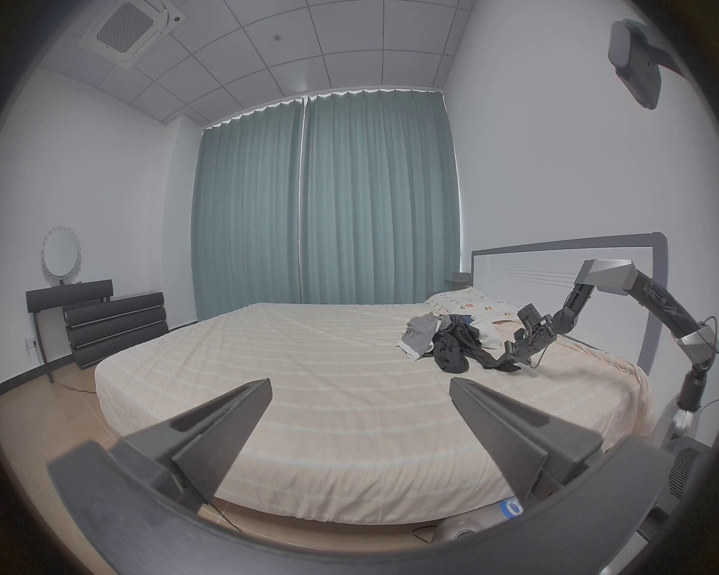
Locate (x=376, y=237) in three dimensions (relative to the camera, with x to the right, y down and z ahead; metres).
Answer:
(0.174, -0.505, 1.939)

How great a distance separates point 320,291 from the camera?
2.053m

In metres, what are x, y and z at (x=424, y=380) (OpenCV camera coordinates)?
(0.194, 0.275, 0.523)

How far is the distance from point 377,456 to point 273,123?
3.021 m

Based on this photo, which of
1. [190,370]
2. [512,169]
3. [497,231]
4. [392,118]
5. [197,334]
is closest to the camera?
[190,370]

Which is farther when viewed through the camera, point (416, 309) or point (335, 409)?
point (416, 309)

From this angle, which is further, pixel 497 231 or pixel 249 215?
pixel 249 215

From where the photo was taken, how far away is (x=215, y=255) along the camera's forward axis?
2.094m

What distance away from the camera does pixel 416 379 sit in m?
0.534

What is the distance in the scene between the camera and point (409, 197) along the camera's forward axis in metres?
1.866

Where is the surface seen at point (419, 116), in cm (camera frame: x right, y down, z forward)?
(69.4, -197.7, 172.9)

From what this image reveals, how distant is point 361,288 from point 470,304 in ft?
3.773

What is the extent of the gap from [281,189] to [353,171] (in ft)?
2.688

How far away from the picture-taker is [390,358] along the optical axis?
0.676 meters

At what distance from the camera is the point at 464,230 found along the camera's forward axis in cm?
174.5

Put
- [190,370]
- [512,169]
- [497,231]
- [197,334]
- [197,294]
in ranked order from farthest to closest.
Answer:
[197,294] → [497,231] → [512,169] → [197,334] → [190,370]

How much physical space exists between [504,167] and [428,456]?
1.601m

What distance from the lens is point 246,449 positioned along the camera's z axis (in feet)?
0.907

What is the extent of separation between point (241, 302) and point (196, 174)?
1.970 m

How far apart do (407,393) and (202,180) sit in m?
3.230

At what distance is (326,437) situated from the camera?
1.076ft

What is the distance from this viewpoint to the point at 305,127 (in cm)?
183.0

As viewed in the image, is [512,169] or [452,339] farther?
[512,169]
